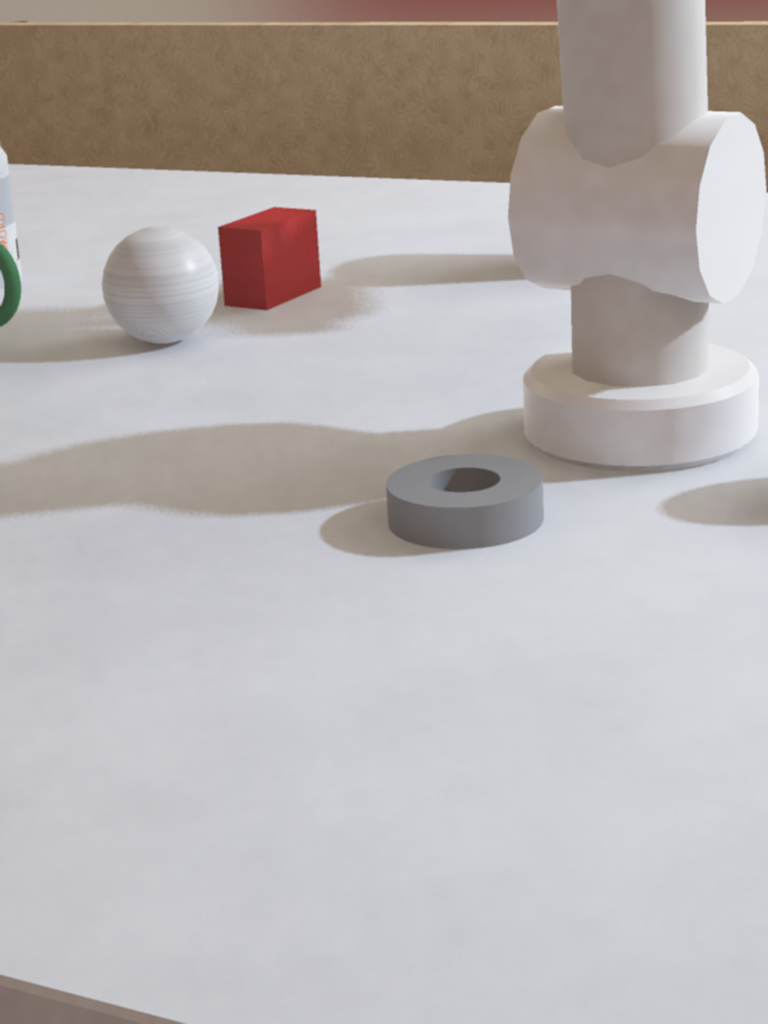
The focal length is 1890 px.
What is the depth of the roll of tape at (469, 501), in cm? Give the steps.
Actual span ≈ 6.7 cm
Edge pixels: (387, 501), (543, 501)
Span in pixels = 543 − 387 = 156 px
Distance from the camera = focal length × actual span / span in pixels = 1890 × 6.7 / 156 = 81.2 cm
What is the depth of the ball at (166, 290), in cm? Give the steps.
Actual span ≈ 6.8 cm
Edge pixels: (118, 243), (201, 325)
Span in pixels = √((201 − 118)² + (325 − 243)²) = 117 px
Distance from the camera = focal length × actual span / span in pixels = 1890 × 6.8 / 117 = 109.8 cm
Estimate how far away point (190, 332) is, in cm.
112.5
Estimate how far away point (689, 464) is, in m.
0.881
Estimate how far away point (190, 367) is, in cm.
108.6
